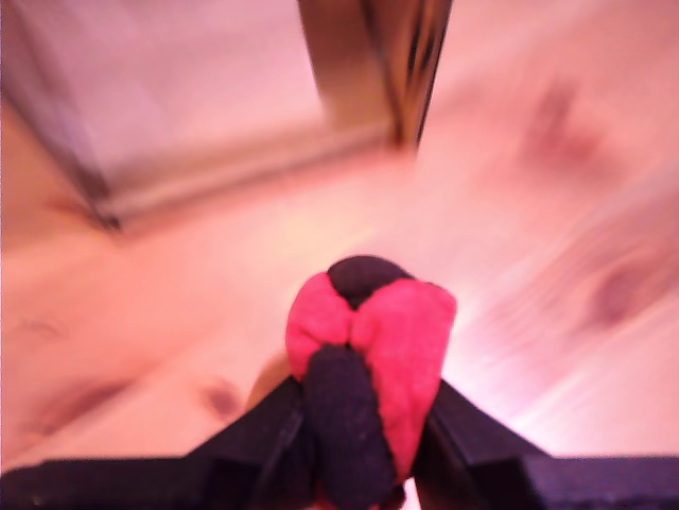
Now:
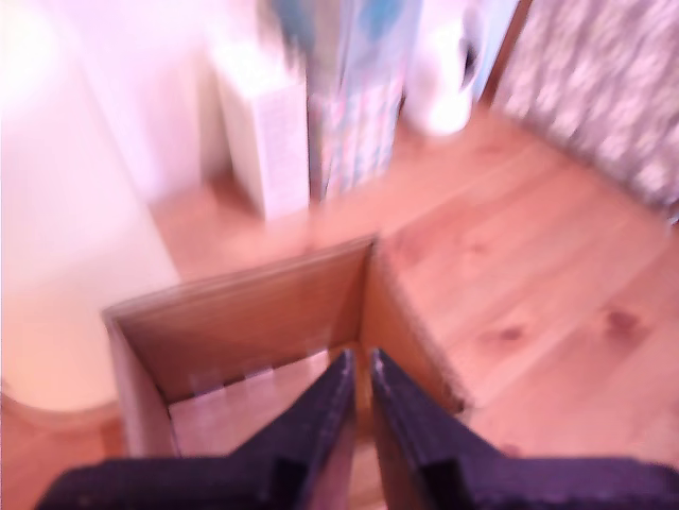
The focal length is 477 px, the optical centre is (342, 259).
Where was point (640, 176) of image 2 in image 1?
out of view
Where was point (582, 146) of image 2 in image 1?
out of view
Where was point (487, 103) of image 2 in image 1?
out of view
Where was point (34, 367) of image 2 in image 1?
out of view
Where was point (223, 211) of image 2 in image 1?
out of view
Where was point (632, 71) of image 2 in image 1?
out of view
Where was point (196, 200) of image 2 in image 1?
out of view
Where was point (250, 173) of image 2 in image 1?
out of view
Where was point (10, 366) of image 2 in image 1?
out of view
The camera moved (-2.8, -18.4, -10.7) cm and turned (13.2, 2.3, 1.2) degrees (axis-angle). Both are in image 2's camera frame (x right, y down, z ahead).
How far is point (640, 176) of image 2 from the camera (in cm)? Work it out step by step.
Match in image 1: out of view, so can't triangulate
Depth ~ 55.2 cm
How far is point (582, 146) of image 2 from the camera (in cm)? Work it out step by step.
Match in image 1: out of view, so can't triangulate
Depth ~ 58.9 cm
